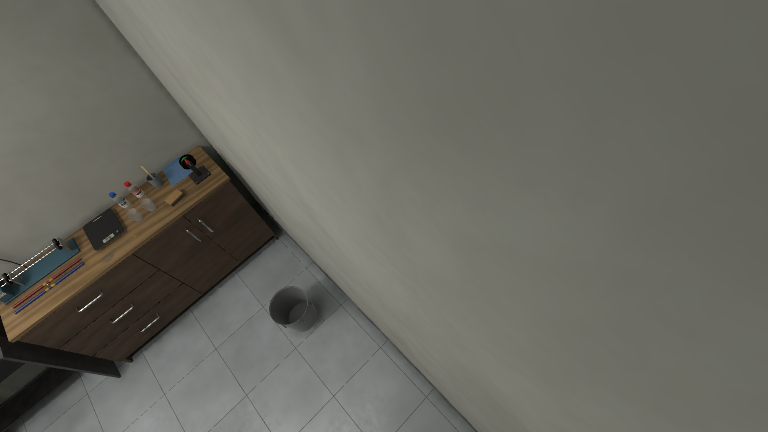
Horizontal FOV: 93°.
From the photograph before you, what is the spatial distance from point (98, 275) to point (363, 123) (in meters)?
2.126

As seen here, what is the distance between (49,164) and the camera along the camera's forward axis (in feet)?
5.731

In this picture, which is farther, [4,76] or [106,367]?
[106,367]

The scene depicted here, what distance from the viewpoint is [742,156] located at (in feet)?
0.395

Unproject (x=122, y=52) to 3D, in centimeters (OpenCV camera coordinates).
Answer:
(-120.9, -75.6, 169.0)

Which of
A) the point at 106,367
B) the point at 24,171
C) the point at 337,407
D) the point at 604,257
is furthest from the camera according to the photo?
the point at 106,367

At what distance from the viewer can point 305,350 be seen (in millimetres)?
2313

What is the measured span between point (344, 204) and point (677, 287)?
1.593 feet

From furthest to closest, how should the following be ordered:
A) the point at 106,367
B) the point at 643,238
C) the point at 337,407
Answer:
the point at 106,367, the point at 337,407, the point at 643,238

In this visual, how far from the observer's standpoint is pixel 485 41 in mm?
167

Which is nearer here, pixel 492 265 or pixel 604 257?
pixel 604 257

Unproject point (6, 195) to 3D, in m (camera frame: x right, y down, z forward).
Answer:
(-1.755, -0.095, 1.700)

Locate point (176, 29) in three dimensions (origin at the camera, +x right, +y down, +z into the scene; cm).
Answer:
(-38.1, -34.2, 67.1)

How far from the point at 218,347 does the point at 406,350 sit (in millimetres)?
1357

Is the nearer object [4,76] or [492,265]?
[492,265]

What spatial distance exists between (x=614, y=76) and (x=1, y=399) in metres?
3.522

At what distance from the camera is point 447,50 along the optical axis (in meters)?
0.189

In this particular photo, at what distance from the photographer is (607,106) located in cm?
14.4

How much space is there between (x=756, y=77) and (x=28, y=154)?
2342 millimetres

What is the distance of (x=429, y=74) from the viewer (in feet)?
0.698

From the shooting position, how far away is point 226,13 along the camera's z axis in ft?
1.330

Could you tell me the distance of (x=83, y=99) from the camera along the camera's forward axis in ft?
5.547

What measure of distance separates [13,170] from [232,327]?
1.409 m
